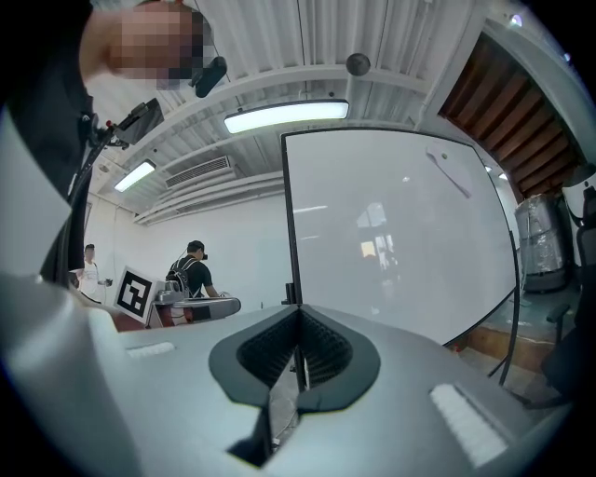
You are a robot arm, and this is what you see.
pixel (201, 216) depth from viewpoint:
2.51 m
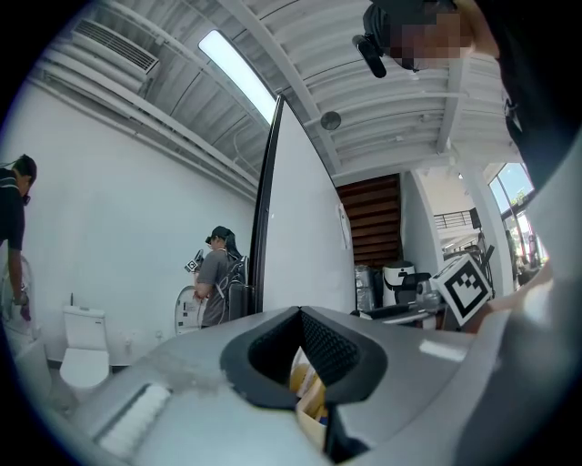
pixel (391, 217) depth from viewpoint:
2.30 m
